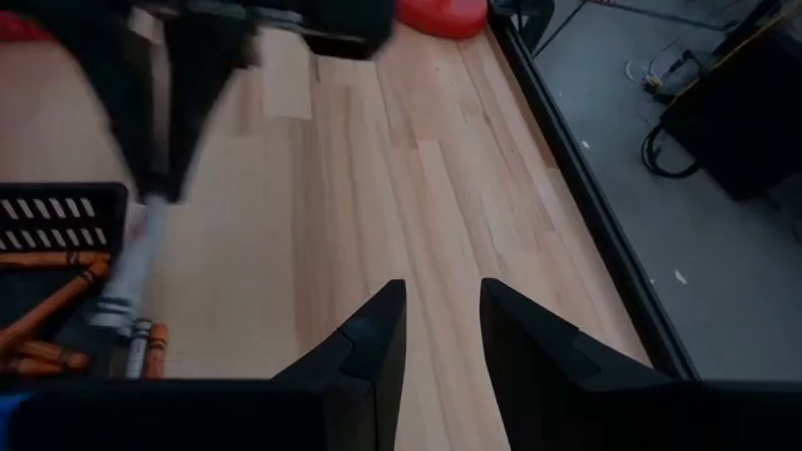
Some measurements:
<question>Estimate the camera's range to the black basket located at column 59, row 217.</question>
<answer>22.5 centimeters.</answer>
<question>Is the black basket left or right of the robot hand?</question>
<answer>Left.</answer>
